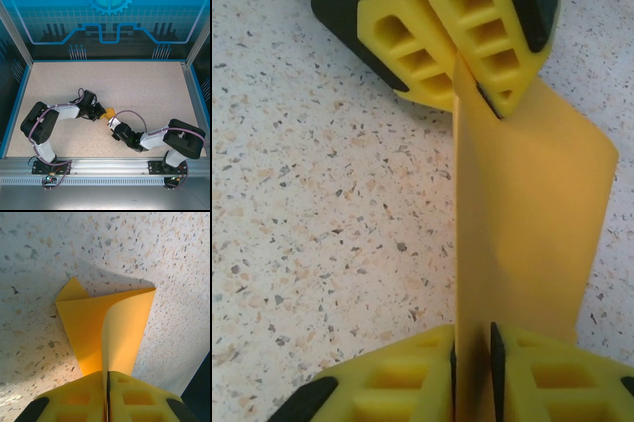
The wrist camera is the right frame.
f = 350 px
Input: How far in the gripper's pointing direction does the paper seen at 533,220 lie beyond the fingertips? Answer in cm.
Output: 5.8 cm.
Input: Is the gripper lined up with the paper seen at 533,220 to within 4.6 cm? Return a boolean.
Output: True
